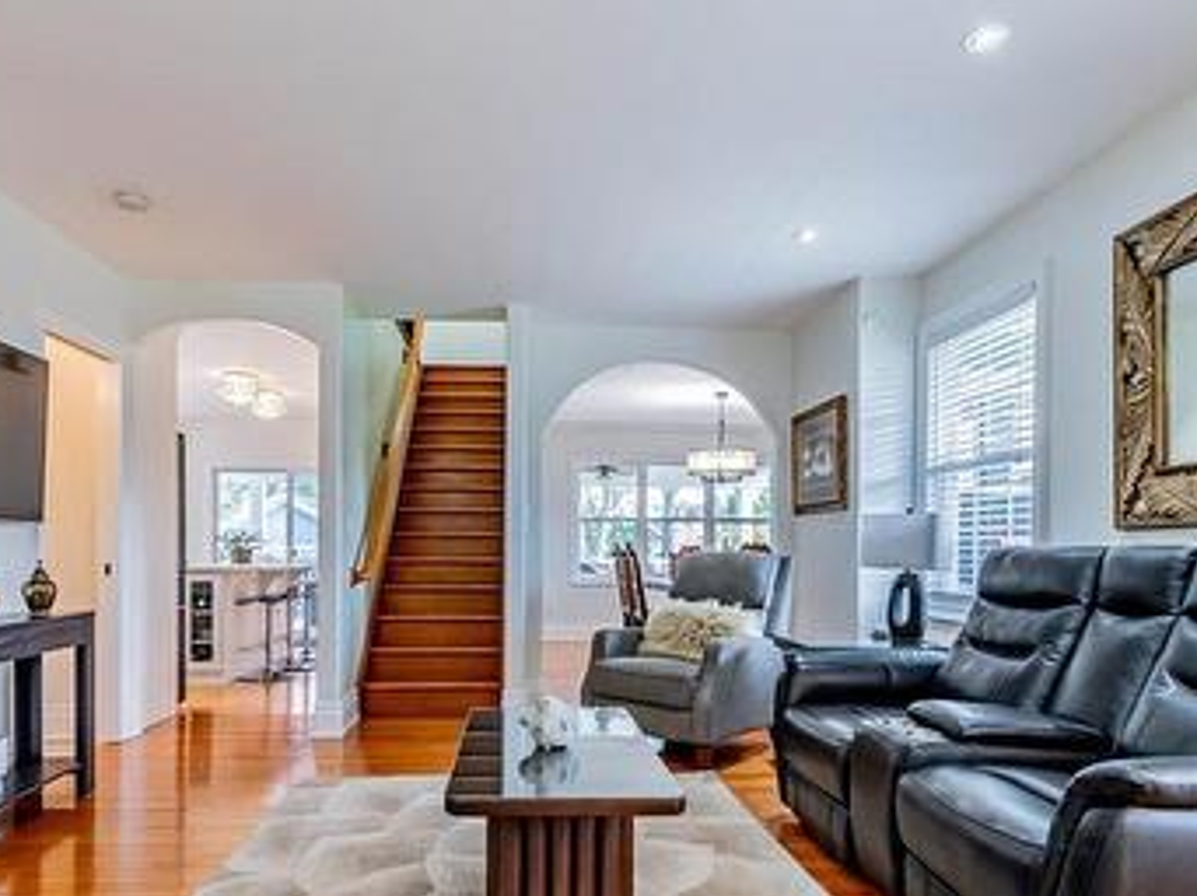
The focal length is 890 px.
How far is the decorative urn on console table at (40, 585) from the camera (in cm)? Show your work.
Edges: (40, 562), (40, 616)
Actual span ≈ 22.6 cm
Span in the image = 616 − 562 = 54 px
Depth = focal length × actual span ÷ span in the image = 890 × 22.6 ÷ 54 = 372.5 cm
